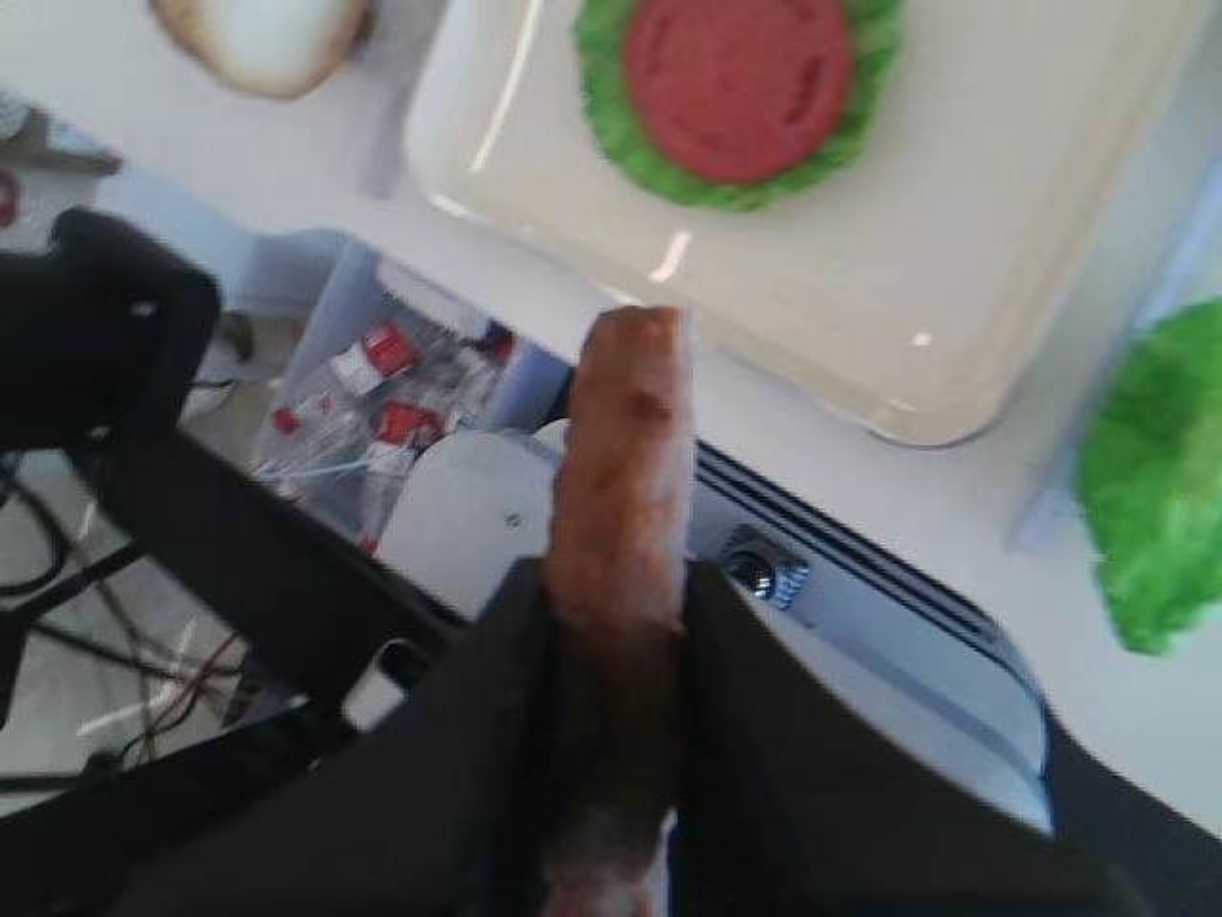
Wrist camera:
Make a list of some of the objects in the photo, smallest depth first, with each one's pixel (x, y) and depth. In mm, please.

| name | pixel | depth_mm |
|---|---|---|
| green lettuce leaf | [1150, 478] | 280 |
| red tomato slice | [728, 90] | 324 |
| white plastic tray | [907, 293] | 331 |
| green lettuce leaf | [602, 27] | 350 |
| bread bun | [272, 48] | 383 |
| clear plastic bin | [354, 298] | 1260 |

